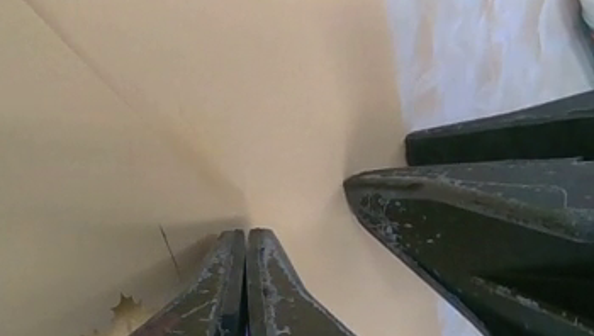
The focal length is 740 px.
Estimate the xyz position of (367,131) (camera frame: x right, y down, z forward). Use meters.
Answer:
(0.017, -0.009, 0.177)

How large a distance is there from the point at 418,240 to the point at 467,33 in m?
0.066

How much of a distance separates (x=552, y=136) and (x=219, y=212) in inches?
2.91

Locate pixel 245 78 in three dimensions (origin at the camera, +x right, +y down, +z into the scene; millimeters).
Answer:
(-10, -18, 146)

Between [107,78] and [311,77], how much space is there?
0.163ft

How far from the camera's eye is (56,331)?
13.0 centimetres

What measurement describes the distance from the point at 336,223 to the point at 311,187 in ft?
0.049

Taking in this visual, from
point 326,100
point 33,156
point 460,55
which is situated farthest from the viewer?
point 460,55

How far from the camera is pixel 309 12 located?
153mm

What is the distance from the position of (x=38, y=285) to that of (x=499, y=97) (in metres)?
0.148

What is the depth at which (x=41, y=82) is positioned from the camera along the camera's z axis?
0.115m

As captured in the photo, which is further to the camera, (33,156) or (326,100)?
(326,100)

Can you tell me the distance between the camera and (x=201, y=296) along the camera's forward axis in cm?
10.4

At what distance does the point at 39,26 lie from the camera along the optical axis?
11.2cm

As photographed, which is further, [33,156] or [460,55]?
[460,55]

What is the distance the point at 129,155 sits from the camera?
0.131m

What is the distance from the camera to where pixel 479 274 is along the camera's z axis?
0.151 m

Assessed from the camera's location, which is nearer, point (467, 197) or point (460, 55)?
point (467, 197)

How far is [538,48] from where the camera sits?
22.9cm

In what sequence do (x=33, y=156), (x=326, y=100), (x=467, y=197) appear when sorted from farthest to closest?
(x=326, y=100) → (x=467, y=197) → (x=33, y=156)

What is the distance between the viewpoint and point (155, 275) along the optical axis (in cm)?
14.4

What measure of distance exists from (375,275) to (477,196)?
6.5 cm

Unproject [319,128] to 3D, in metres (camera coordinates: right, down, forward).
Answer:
(0.005, -0.009, 0.164)
